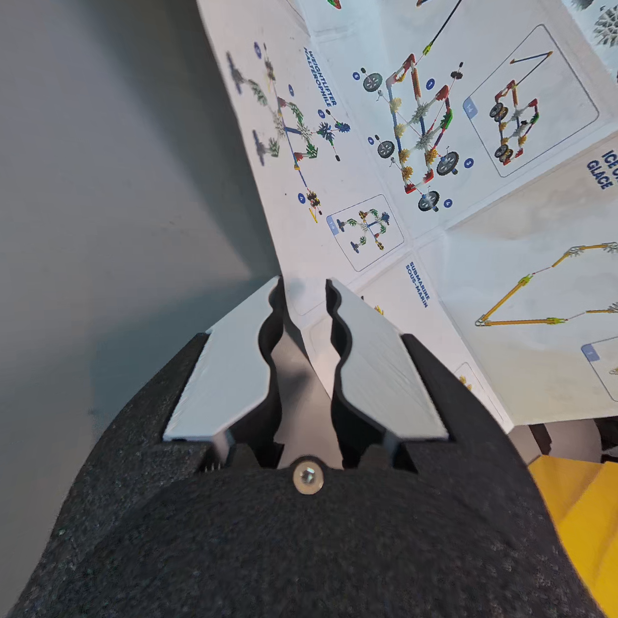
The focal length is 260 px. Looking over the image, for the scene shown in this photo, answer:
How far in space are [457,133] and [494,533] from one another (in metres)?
0.25

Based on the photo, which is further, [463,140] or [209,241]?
[463,140]

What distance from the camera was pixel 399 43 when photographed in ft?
0.70

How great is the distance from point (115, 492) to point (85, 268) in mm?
94

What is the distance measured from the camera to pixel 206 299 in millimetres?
133

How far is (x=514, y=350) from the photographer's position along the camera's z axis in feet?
0.73

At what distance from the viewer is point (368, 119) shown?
22.5 cm

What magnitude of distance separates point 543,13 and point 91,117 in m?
0.25

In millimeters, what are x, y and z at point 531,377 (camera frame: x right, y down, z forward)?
(184, 57, 221)

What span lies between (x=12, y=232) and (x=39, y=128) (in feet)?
0.15

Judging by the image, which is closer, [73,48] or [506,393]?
[73,48]

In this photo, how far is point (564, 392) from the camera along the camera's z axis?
8.34 inches

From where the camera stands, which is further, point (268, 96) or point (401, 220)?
point (401, 220)

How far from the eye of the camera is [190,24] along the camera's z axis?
153 mm

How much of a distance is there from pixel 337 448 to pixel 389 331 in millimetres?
98

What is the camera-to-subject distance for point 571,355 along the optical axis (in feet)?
0.66

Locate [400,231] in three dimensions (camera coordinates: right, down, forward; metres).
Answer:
(0.078, -0.066, 0.227)

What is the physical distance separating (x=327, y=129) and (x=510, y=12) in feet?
0.41

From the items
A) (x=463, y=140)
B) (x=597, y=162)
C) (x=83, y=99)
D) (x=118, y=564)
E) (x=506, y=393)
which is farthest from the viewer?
(x=506, y=393)

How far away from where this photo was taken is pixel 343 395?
0.07m

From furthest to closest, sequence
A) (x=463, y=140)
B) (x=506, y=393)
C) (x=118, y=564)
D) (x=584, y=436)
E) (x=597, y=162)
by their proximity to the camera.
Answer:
1. (x=584, y=436)
2. (x=506, y=393)
3. (x=463, y=140)
4. (x=597, y=162)
5. (x=118, y=564)

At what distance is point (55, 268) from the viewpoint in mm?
104

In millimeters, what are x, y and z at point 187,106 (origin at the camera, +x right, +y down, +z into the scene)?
(-67, -111, 145)
